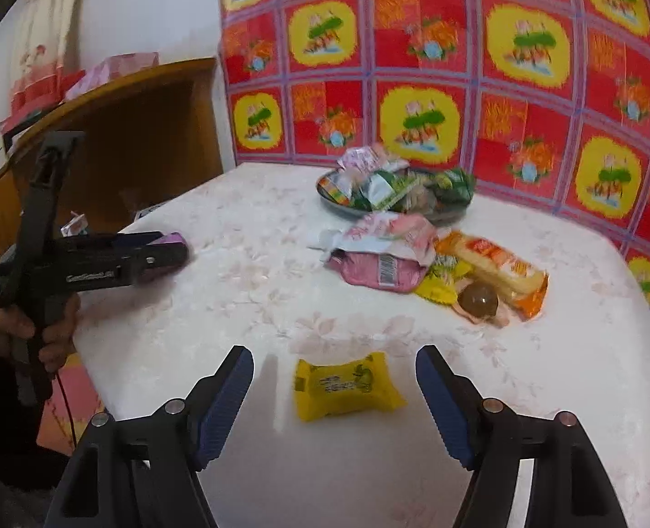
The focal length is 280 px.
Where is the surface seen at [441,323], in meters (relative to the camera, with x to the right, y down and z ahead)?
(0.072, 0.036, 0.160)

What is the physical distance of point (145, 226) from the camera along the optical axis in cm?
31.2

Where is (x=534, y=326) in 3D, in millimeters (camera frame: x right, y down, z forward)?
(140, 41, 146)

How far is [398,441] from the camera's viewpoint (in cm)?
10.5

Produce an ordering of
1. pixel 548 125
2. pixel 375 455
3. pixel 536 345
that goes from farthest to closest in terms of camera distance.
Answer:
pixel 548 125 → pixel 536 345 → pixel 375 455

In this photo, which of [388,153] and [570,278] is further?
[388,153]

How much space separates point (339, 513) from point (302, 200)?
0.302 m

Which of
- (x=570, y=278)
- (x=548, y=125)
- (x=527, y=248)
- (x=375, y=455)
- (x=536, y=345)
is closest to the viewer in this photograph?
(x=375, y=455)

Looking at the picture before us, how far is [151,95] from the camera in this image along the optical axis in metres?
0.472

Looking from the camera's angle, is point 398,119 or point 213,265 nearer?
point 213,265

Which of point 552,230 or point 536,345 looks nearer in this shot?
point 536,345

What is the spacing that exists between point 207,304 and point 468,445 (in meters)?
0.180

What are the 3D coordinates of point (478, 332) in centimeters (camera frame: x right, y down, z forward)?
(9.4, 4.2, 15.1)

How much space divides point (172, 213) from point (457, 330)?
1.156 ft

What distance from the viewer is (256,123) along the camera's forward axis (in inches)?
18.62

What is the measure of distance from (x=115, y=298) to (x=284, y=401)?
0.186 meters

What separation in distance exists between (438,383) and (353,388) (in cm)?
4.6

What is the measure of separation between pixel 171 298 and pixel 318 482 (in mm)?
169

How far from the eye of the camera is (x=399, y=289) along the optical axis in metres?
0.180

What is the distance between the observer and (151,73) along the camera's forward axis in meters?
0.337

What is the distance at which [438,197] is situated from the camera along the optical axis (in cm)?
26.3

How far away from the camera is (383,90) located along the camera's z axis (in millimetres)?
340

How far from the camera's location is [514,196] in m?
0.323
